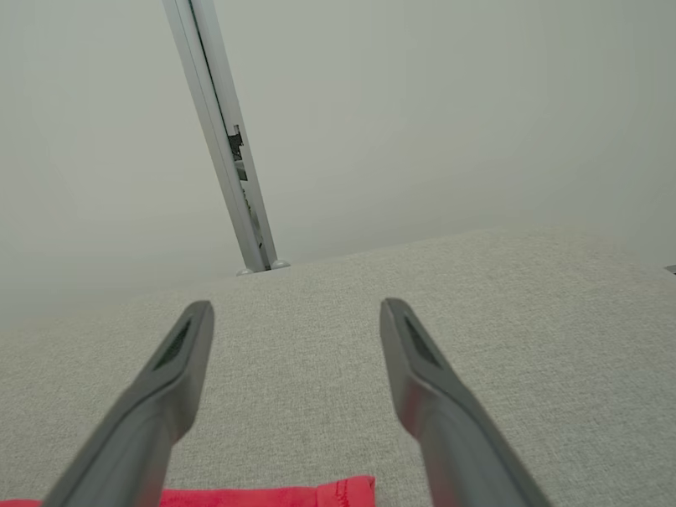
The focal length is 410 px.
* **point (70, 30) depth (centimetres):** 59.7
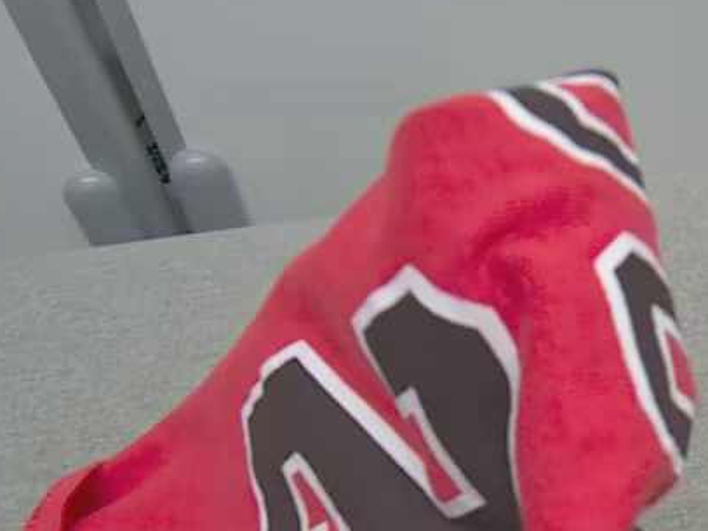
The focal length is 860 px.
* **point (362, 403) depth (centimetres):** 11.2
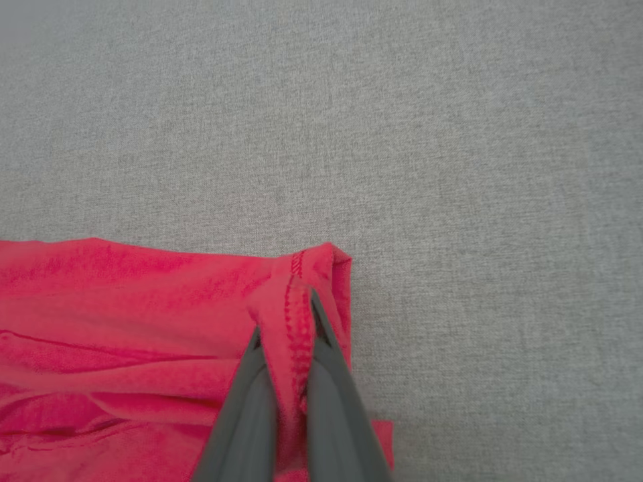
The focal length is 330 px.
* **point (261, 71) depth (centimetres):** 20.4
